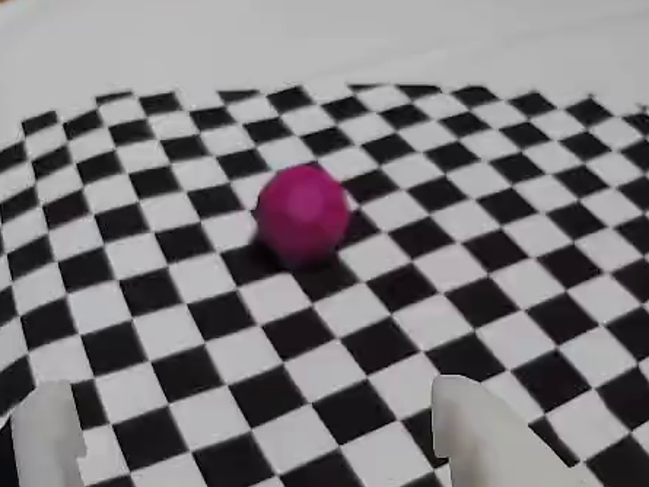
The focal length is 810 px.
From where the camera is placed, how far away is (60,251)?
0.30m

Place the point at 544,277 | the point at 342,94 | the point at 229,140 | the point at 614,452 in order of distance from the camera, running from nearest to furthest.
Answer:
the point at 614,452 < the point at 544,277 < the point at 229,140 < the point at 342,94

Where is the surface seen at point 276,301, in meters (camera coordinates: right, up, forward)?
(-0.017, -0.020, 0.280)

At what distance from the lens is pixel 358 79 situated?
397mm

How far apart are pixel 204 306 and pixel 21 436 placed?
176 millimetres

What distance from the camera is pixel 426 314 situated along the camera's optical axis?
10.57 inches

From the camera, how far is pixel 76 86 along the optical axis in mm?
400

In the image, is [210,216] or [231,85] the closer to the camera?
[210,216]

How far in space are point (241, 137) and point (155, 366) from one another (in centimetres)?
13.7

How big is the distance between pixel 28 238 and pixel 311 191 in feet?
0.40

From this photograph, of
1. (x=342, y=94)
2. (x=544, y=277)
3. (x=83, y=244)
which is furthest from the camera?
(x=342, y=94)

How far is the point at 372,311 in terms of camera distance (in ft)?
0.89

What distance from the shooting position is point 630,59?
0.41 m

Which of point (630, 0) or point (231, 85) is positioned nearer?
point (231, 85)

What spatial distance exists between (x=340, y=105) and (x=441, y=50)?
0.08 meters

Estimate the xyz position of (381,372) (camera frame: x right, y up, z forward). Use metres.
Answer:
(0.018, -0.041, 0.250)

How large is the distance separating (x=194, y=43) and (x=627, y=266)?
269mm

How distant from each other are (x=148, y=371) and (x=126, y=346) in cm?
1.4

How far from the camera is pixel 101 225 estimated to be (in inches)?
12.09

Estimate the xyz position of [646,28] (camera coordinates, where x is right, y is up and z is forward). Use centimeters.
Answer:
(19.5, 13.3, 43.9)

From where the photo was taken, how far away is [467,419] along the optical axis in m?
0.10

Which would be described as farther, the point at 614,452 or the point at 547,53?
the point at 547,53

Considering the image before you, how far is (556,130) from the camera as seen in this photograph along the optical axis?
0.35 meters
